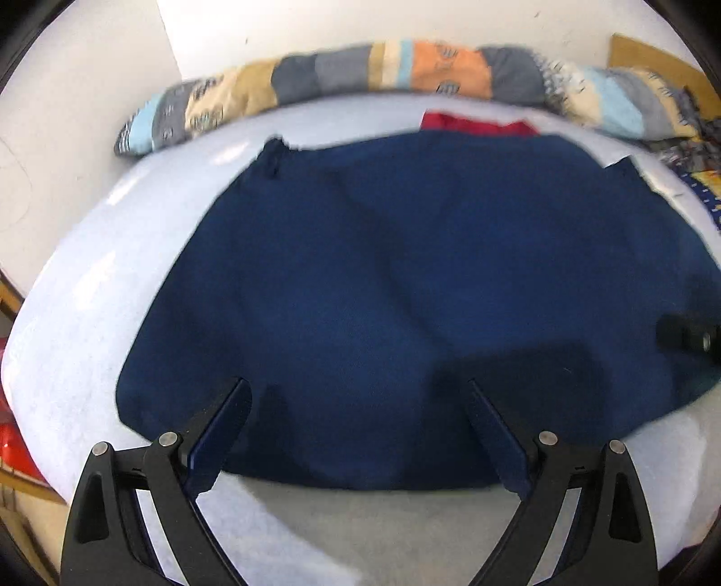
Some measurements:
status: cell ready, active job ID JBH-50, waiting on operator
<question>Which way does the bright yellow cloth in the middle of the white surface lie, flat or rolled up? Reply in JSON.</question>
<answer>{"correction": "the cloth in the middle is navy blue, not yellow", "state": "spread mostly flat"}</answer>
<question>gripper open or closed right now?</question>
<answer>open, jaws wide apart</answer>
<question>Distance from camera: which is greater, the surface at (292, 163) or the surface at (360, 520)?</question>
<answer>surface at (292, 163)</answer>
<question>Compare the depth of the surface at (295, 476) and the surface at (483, 205); which is closer to the camera?</question>
<answer>surface at (295, 476)</answer>
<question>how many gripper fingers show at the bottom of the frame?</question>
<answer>Two gripper fingers are visible at the bottom.</answer>
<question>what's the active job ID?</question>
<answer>JBH-50</answer>
<question>Tell me which of the long patchwork bolster at (405, 72) and the large navy blue garment at (405, 280) is more distant from the lens.</question>
<answer>long patchwork bolster</answer>
